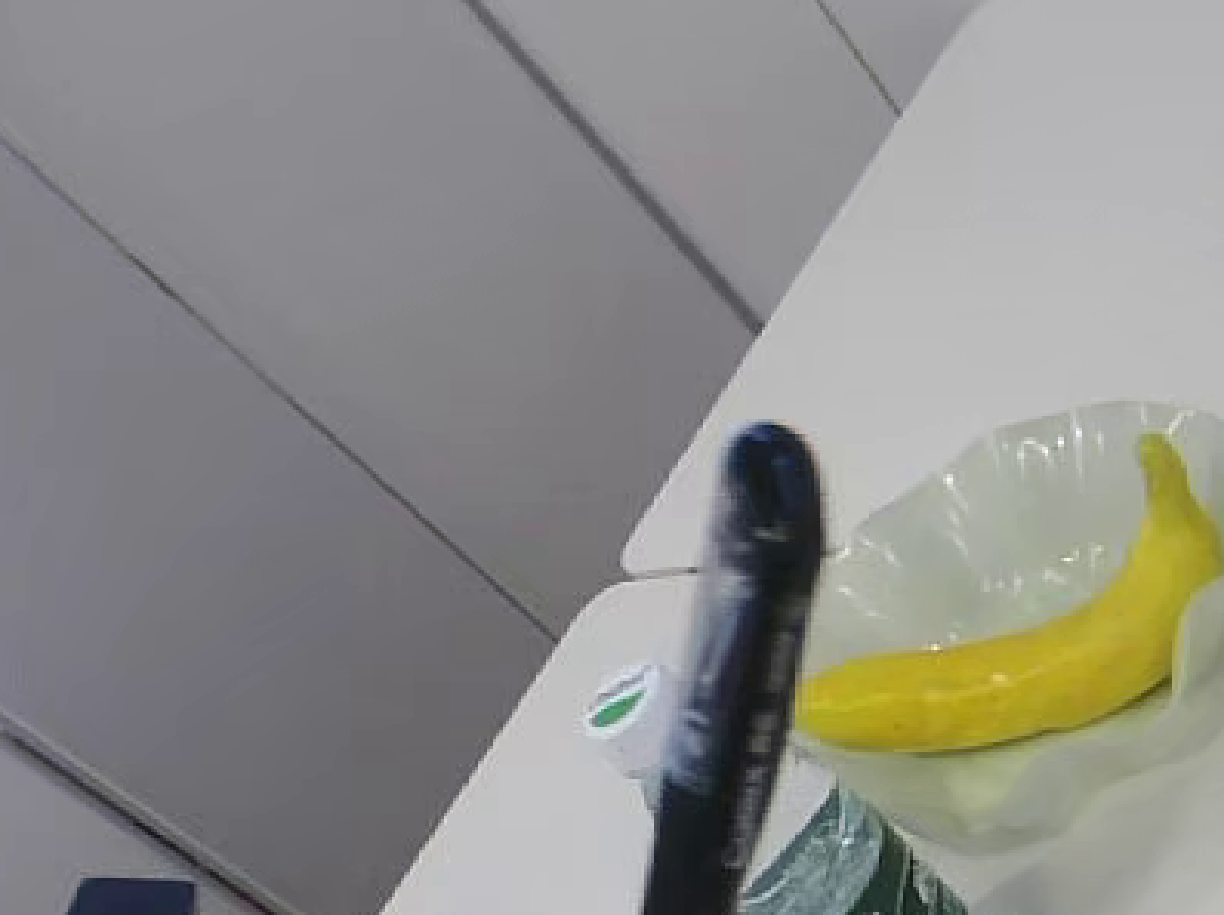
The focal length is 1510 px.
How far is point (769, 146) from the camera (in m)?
1.482
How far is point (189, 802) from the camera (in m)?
1.337
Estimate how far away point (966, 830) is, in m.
0.576
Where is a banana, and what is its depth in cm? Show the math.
Position in the image: (1071, 670)
Endpoints: (890, 750), (1209, 518)
Size in pixels = √((1209 − 890)² + (750 − 518)²) = 394 px
Actual size ≈ 15.5 cm
Depth = focal length × actual size / size in pixels = 1510 × 15.5 / 394 = 59.4 cm
